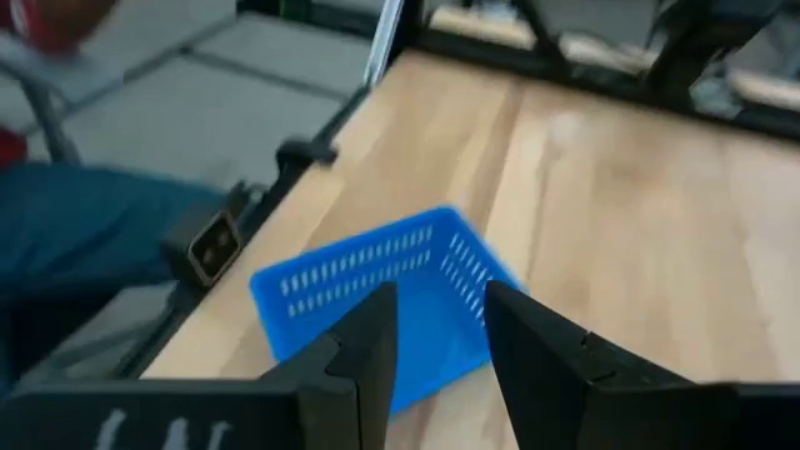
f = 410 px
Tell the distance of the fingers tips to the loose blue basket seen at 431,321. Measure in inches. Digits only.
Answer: 7.8
